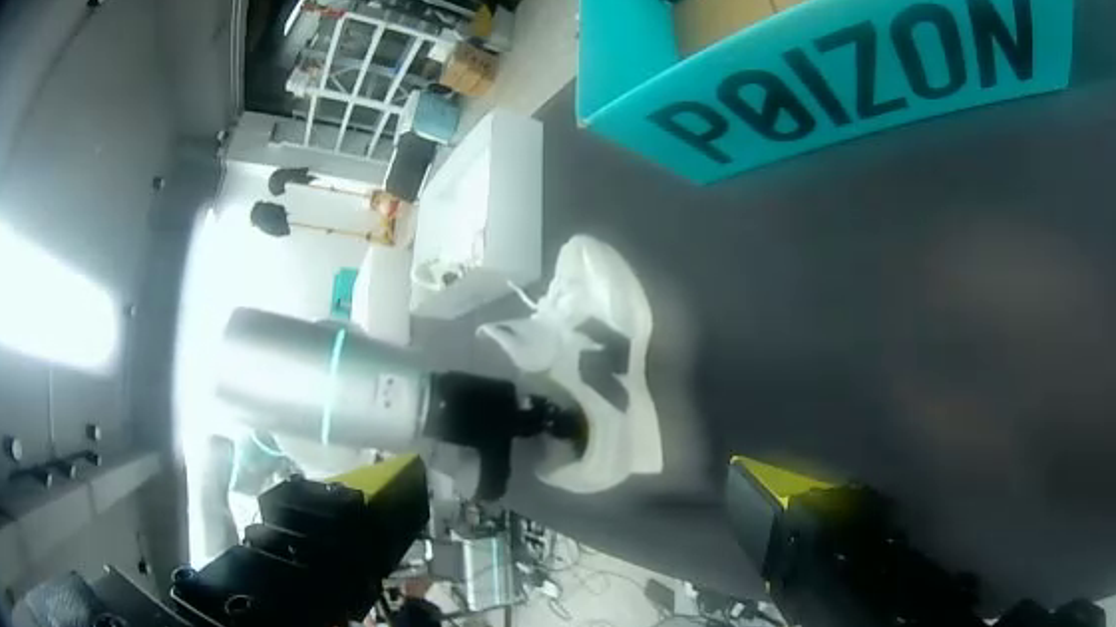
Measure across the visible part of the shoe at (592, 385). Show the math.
True size ≈ 21.9 cm
Opposite edges: (550, 285), (630, 474)
Apparent size = sqrt((630 - 550)^2 + (474 - 285)^2) = 205 px
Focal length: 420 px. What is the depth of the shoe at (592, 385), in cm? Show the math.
Depth = focal length * true size / apparent size = 420 * 21.9 / 205 = 44.9 cm
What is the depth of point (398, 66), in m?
3.354
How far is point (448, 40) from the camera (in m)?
2.715
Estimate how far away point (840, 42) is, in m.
0.179
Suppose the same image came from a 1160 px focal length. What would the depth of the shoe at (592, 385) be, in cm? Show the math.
Depth = focal length * true size / apparent size = 1160 * 21.9 / 205 = 123.9 cm
